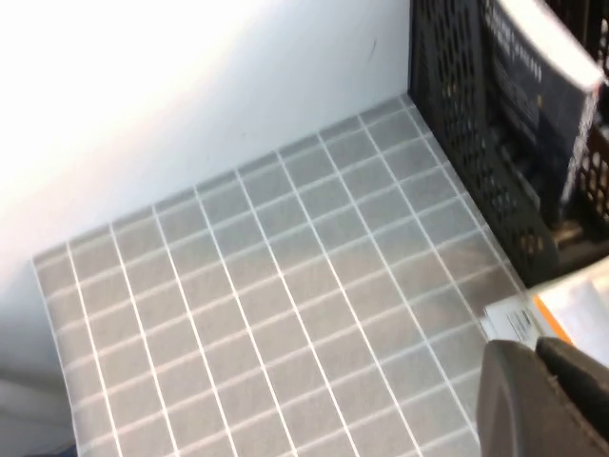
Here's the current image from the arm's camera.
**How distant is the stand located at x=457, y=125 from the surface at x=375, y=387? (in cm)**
26.3 centimetres

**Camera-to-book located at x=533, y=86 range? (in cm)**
39.6 centimetres

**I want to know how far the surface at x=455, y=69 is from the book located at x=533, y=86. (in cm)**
12.6 centimetres

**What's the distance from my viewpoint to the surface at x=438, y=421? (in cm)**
51.2 centimetres

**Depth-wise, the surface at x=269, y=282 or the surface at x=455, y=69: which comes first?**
The surface at x=455, y=69

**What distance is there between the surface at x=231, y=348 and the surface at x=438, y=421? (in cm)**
20.5 centimetres

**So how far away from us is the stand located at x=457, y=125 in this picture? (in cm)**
56.0 centimetres

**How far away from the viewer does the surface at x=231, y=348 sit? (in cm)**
56.8 centimetres

